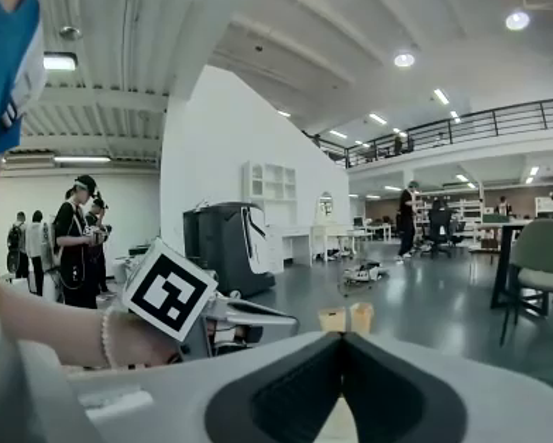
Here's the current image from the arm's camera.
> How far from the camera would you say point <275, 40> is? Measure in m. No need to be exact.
5.06
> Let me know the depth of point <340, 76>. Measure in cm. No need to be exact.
627
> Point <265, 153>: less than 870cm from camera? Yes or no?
yes
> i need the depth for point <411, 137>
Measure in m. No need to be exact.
5.49
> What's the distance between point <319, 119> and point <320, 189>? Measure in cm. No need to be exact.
504
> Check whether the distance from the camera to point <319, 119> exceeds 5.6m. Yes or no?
yes
